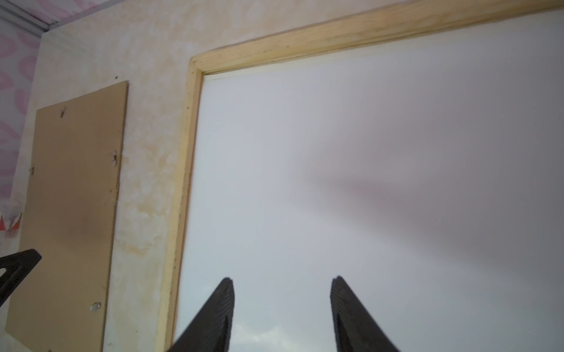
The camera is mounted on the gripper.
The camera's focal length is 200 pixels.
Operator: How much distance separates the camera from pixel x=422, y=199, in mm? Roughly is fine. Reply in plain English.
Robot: It's roughly 138 mm from the lens.
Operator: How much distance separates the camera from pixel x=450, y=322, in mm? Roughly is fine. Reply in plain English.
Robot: It's roughly 125 mm from the lens.
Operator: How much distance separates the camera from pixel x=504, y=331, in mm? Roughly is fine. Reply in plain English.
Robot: It's roughly 115 mm from the lens.
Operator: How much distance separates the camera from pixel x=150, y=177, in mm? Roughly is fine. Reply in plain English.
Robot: It's roughly 253 mm from the lens.
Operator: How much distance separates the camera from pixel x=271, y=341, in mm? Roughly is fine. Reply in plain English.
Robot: It's roughly 171 mm from the lens.
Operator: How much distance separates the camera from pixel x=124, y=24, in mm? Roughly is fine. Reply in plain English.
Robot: It's roughly 318 mm from the lens.
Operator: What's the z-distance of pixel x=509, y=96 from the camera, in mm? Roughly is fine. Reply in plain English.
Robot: Pixel x=509, y=96 sits about 125 mm away.
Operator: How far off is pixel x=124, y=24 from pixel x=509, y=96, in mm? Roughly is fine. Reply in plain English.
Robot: It comes to 478 mm.
